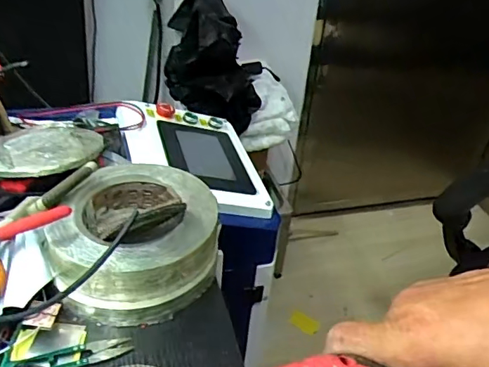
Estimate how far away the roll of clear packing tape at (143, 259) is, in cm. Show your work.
Endpoints: (43, 244), (217, 244)
Physical span ~ 20.3 cm
Span in the image = 217 - 43 = 174 px
Focal length ~ 510 px
Distance = focal length * physical span / span in the image = 510 * 20.3 / 174 = 59.5 cm
